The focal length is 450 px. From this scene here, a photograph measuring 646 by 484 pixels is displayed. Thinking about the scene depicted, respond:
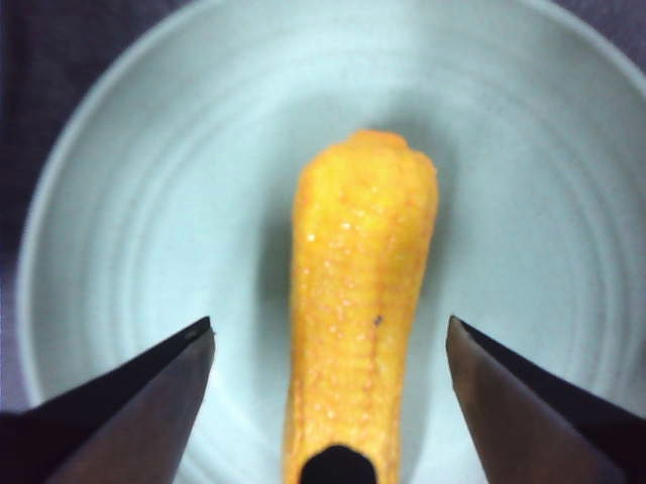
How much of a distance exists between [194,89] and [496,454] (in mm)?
131

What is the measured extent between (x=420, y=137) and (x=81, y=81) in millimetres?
122

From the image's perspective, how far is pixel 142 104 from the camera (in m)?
0.141

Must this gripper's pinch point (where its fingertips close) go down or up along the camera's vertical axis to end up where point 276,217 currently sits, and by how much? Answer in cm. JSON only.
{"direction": "up", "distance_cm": 3.4}

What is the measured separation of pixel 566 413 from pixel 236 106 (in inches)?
4.88

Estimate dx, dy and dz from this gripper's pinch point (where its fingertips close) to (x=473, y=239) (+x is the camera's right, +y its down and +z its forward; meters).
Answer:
(0.047, -0.026, 0.016)

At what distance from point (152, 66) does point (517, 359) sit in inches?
5.05

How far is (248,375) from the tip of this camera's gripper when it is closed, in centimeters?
4.2

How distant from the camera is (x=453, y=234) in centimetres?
15.0

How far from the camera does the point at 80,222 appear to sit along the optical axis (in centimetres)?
14.4

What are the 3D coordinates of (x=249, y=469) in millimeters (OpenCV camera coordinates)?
(-28, 79, 158)

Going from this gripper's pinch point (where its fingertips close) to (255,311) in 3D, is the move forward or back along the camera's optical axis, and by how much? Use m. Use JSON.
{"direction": "forward", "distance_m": 0.023}

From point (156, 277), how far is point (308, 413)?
73 millimetres

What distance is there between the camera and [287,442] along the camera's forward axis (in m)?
0.128

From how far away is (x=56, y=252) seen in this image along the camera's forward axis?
0.142 meters

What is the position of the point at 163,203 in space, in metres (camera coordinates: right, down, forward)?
(-0.057, -0.013, 0.154)

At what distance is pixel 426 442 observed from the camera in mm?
154

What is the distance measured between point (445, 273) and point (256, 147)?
7.6cm

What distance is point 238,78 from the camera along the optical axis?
14.5 cm

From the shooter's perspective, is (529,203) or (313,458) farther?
(529,203)

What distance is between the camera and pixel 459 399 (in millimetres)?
122

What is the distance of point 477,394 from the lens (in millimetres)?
111

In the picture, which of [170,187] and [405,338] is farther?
[170,187]

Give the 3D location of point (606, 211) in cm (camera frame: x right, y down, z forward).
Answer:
(8.5, -0.9, 14.1)
